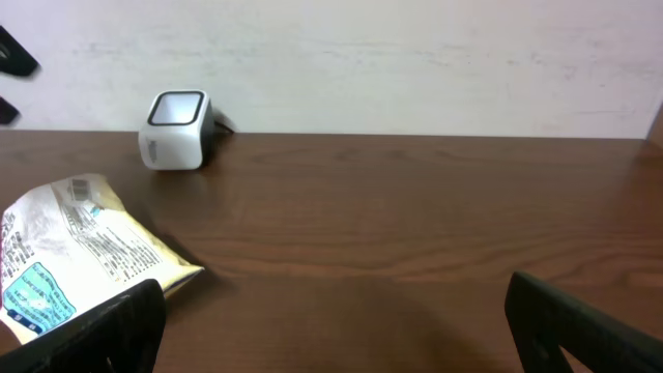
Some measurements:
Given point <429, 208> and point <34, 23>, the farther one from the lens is point <34, 23>.
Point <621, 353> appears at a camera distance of 6.0 cm.
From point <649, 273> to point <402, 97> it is 39.2 cm.
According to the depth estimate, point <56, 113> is 61.3 cm from the camera.
